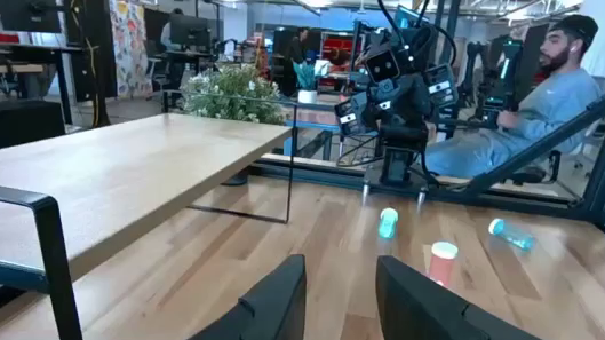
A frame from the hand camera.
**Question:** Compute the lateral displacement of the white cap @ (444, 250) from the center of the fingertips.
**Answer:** Lining my fingers up with the white cap @ (444, 250) takes a sideways move of 130 mm right.

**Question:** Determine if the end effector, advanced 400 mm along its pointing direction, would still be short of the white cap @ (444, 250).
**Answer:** no

